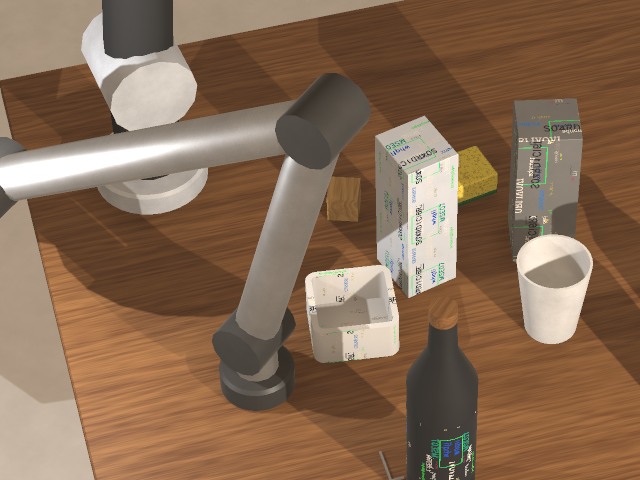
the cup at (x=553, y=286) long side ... 0.13 metres
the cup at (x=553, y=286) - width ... 0.08 metres
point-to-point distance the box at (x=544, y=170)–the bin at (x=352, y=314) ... 0.29 metres
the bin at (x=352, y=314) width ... 0.10 metres
